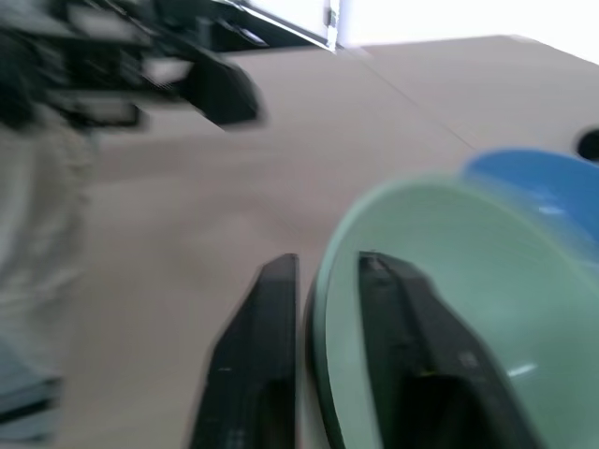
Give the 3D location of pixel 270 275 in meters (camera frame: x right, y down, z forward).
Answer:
(-0.005, 0.011, 0.081)

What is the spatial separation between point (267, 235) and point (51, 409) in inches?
6.43

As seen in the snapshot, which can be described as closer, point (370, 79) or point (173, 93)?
point (173, 93)

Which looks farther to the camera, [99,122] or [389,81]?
[389,81]

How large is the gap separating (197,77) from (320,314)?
0.491ft

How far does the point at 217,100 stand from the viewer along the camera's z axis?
0.19 m

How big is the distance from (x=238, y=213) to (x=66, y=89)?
0.15 m

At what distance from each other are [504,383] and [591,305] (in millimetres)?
106

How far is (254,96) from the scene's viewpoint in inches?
7.07

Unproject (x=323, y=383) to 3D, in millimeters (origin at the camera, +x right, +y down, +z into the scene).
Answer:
(6, 34, 79)

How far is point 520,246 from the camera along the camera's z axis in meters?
0.14

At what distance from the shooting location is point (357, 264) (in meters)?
0.09

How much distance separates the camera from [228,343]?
65mm

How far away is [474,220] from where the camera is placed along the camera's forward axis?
137mm

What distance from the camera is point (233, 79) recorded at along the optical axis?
179 mm

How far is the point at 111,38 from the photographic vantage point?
16.2 centimetres

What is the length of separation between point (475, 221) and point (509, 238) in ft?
0.05

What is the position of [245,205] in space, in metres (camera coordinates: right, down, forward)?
(-0.040, -0.016, 0.301)

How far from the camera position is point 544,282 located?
142 mm

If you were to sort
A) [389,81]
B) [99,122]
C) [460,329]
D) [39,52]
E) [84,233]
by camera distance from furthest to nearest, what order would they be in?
1. [389,81]
2. [84,233]
3. [99,122]
4. [39,52]
5. [460,329]

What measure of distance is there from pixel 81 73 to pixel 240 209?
0.509 feet

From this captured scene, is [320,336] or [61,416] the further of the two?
[61,416]

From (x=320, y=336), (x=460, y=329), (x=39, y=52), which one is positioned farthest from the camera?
(x=39, y=52)
